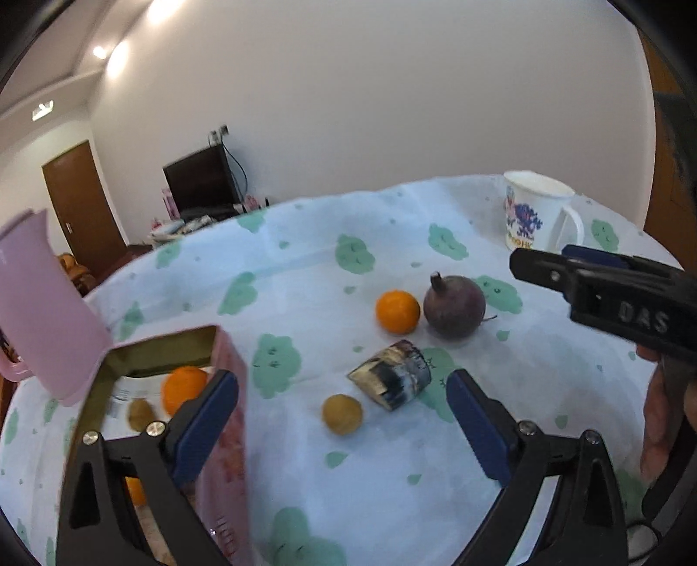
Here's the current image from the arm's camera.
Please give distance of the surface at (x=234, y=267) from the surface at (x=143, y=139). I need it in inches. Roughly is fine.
105 inches
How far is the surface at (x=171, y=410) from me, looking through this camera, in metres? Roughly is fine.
0.15 metres
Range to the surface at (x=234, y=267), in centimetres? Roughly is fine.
32 centimetres
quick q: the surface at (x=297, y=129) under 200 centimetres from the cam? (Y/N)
Y
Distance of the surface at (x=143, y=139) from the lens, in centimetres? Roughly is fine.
167 centimetres
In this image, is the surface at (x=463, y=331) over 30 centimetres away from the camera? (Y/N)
N
